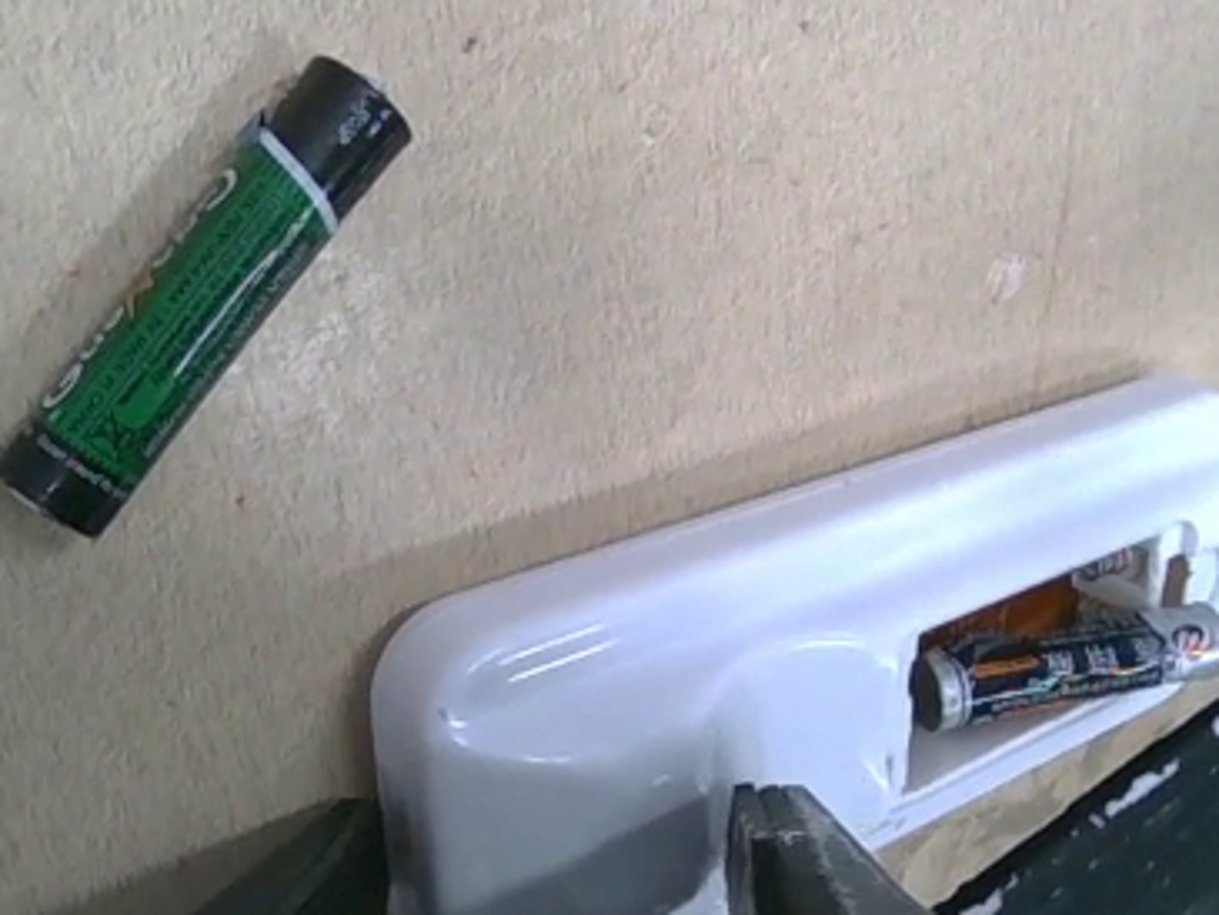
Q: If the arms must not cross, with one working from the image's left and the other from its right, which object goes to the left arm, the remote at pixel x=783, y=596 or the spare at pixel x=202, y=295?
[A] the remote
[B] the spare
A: B
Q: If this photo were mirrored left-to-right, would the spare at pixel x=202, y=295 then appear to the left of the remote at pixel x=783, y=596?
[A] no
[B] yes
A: A
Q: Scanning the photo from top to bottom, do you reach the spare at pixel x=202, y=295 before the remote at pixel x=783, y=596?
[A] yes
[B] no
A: A
